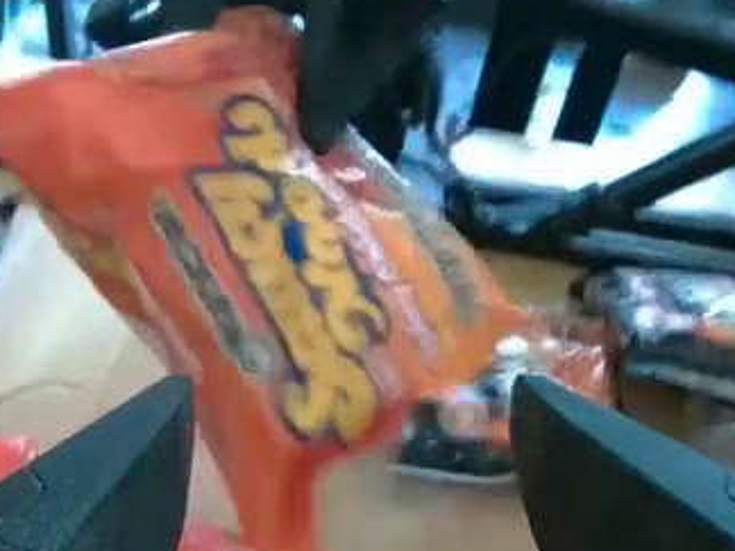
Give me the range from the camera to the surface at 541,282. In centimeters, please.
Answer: Roughly 53.6 cm.
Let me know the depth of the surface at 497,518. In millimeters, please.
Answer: Roughly 385 mm.
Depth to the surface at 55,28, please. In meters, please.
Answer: Roughly 2.102 m.
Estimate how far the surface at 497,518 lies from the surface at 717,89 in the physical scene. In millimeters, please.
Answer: Roughly 629 mm.
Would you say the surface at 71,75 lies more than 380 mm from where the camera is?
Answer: No.
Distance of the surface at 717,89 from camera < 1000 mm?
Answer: Yes.
